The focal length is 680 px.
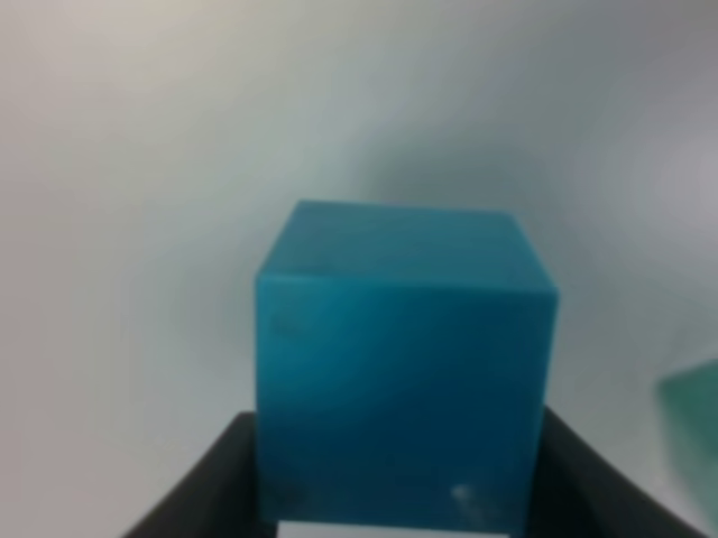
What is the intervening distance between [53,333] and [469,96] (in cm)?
12.7

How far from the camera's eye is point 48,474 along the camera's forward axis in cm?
20.5

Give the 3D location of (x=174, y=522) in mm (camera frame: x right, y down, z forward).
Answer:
(-27, 36, 98)

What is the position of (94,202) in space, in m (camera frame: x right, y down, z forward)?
(-0.067, -0.017, 0.174)

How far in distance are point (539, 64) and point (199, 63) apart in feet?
0.272

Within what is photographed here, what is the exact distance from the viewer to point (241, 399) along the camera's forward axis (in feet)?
0.659

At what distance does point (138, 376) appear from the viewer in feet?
0.639

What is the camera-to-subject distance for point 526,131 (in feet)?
0.581

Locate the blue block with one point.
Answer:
(404,370)

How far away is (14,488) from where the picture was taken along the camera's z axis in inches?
8.10

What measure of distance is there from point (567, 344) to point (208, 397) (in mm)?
107

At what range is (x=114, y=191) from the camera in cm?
17.3

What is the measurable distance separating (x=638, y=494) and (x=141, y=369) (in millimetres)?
139

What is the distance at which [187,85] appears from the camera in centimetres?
16.5

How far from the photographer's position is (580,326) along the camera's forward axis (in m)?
0.202

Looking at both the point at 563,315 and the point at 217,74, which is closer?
the point at 217,74
